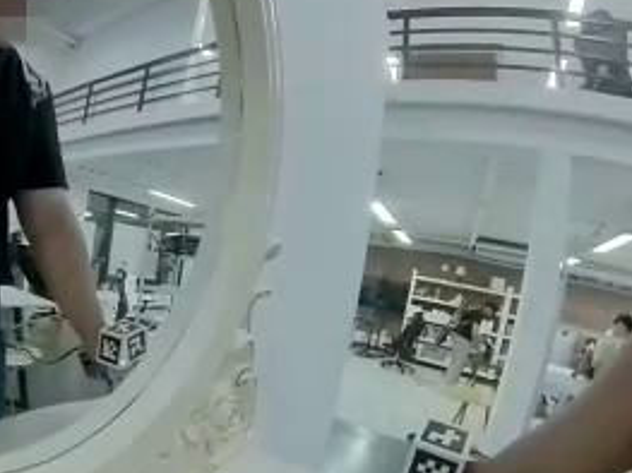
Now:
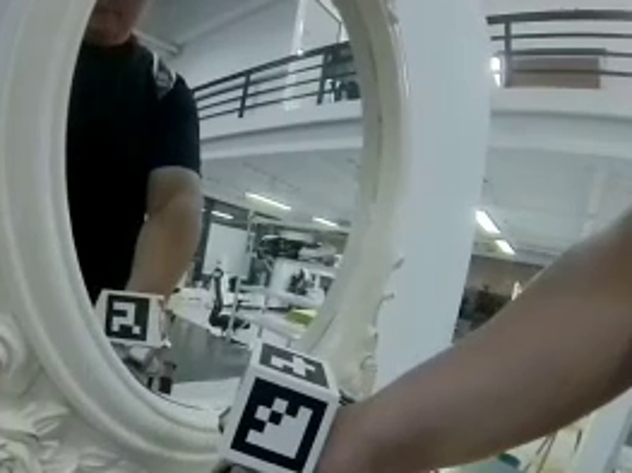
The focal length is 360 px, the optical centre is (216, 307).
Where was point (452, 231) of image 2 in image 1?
[347, 216]
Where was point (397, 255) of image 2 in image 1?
[270, 242]
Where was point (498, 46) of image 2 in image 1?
[396, 41]
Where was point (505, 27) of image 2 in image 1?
[405, 22]
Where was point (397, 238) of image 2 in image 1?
[270, 220]
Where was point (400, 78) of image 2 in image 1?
[265, 16]
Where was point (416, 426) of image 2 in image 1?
moved
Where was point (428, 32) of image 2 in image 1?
out of view
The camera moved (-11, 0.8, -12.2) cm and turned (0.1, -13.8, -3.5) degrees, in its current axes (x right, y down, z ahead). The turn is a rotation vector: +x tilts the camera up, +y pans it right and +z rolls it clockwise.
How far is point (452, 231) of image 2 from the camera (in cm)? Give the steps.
Same point in image 1: (347, 216)
Lens distortion: too large to triangulate
Depth by eye: about 85.6 cm
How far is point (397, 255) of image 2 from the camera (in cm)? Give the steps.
Same point in image 1: (270, 242)
Lens distortion: too large to triangulate
Depth by eye: about 54.8 cm
